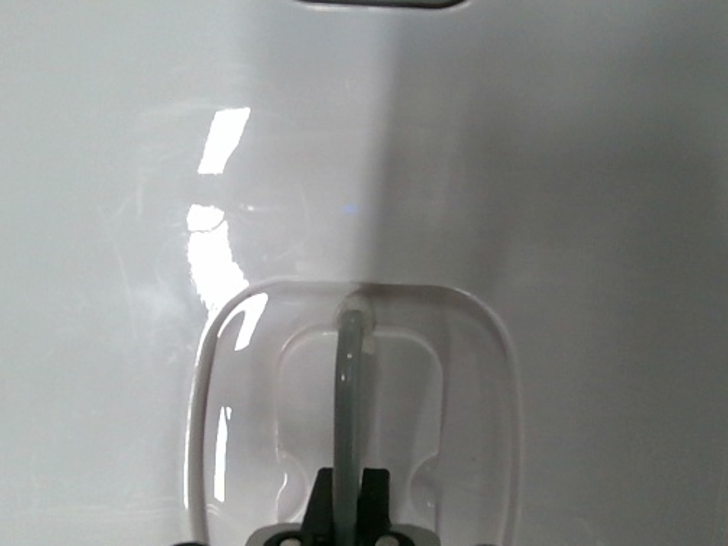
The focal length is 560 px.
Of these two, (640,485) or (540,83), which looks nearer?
(540,83)

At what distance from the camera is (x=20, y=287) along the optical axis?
0.21 m

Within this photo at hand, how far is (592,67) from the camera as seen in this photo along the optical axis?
200 mm

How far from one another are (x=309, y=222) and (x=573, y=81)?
0.11 meters

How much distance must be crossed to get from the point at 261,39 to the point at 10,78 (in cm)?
8.6

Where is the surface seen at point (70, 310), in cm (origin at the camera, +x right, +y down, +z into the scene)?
(-11.1, 1.4, 21.6)

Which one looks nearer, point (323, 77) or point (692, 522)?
point (323, 77)

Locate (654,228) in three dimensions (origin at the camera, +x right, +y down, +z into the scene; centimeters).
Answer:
(11.1, -1.7, 20.9)

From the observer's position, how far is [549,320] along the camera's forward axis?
0.21m

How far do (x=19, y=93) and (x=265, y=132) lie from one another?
84 mm

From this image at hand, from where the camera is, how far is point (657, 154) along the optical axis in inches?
8.08

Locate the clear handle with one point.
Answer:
(350, 374)

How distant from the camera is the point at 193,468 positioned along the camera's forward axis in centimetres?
22.2

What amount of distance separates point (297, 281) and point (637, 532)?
6.84 inches

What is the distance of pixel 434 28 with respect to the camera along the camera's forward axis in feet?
0.65

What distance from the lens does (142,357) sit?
0.22m

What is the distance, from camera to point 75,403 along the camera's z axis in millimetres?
219
